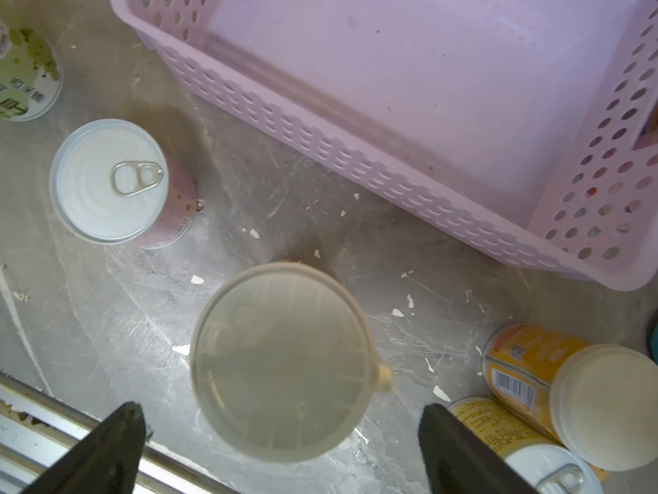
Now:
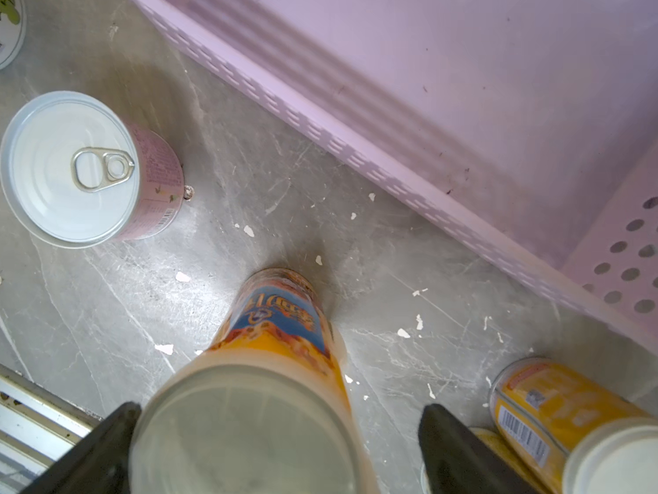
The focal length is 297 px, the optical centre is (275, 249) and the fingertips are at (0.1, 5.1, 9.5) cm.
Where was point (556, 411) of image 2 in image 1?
[536, 356]
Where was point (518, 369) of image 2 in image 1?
[502, 334]
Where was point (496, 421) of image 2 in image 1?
[491, 386]
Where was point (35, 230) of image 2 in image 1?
[76, 232]
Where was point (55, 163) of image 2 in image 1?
[96, 175]
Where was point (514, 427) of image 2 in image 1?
[506, 384]
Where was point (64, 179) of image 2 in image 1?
[104, 187]
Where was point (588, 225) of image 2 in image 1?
[536, 204]
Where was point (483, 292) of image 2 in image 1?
[460, 268]
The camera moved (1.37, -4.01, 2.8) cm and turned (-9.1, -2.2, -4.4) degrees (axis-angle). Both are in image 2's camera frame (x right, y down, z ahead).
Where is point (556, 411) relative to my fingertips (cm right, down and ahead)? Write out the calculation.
Same point in image 1: (536, 356)
Lens distortion: small
With the camera's turn undone = (536, 356) rotated by (9.1, 2.2, 4.4) degrees = (536, 327)
Disparity in y = 327 - 411 = -84 px
Pixels from centre = 327 - 249 = 78 px
Depth = (focal length * move down - pixels from centre * move ahead) / disparity = (297 * (-4.01) - 78 * 2.8) / (-84) = (-1190.97 - 218.4) / (-84) = -1409.37 / (-84) = 16.8 cm
Right of the camera ~ 16.0 cm
Down from the camera ~ 8.6 cm
From the fingertips = (right, down, depth) - fingertips = (16.0, 8.6, 16.8) - (0.1, 5.1, 9.5) = (15.9, 3.5, 7.3) cm
Is that point where the fingertips would close? no
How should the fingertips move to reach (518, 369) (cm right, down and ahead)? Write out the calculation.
Same point in image 1: (502, 334)
Lens distortion: small
With the camera's turn undone = (502, 334) rotated by (9.1, 2.2, 4.4) degrees = (506, 304)
Disparity in y = 304 - 369 = -65 px
Pixels from centre = 304 - 249 = 55 px
Depth = (focal length * move down - pixels from centre * move ahead) / disparity = (297 * (-4.01) - 55 * 2.8) / (-65) = (-1190.97 - 154) / (-65) = -1344.97 / (-65) = 20.7 cm
Right of the camera ~ 17.0 cm
Down from the camera ~ 7.8 cm
From the fingertips = (right, down, depth) - fingertips = (17.0, 7.8, 20.7) - (0.1, 5.1, 9.5) = (16.9, 2.7, 11.2) cm
Is that point where the fingertips would close? no
